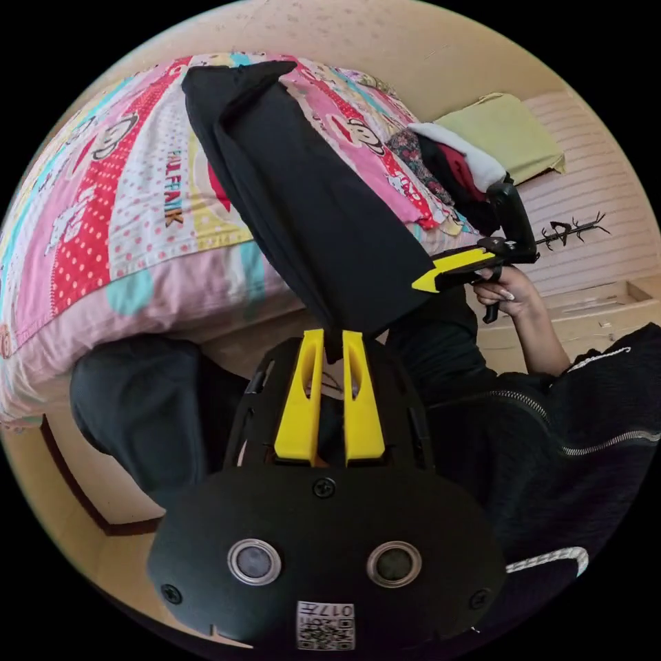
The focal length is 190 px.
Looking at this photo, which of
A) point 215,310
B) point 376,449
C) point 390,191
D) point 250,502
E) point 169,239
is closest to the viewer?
point 250,502

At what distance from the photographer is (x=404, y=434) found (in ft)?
0.217

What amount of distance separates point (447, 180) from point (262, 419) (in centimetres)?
74.0

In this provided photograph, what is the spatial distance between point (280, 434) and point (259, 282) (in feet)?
0.670

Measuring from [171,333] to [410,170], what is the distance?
71.2 centimetres

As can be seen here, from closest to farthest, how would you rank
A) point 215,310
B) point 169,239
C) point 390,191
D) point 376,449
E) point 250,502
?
point 250,502
point 376,449
point 169,239
point 215,310
point 390,191

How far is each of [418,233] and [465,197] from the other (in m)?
0.363

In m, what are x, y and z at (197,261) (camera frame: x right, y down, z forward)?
(-0.143, -0.081, 0.168)

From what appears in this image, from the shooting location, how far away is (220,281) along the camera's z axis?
0.637 feet

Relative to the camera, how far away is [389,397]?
80 mm

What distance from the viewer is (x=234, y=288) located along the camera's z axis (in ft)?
0.687

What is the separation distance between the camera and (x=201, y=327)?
226 mm

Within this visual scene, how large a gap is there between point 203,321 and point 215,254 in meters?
0.088

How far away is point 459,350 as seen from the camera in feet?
1.047

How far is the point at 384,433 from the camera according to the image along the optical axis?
0.067m

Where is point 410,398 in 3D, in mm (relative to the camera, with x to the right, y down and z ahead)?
(34, 27, 80)

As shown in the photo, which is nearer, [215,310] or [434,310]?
[215,310]

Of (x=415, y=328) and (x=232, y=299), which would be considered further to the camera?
(x=415, y=328)

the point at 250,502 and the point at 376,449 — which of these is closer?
the point at 250,502

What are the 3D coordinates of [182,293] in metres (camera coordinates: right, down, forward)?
(-0.162, -0.048, 0.170)

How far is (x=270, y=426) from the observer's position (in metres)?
0.068

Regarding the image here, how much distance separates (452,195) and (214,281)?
0.719 metres

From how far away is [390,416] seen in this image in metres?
0.073
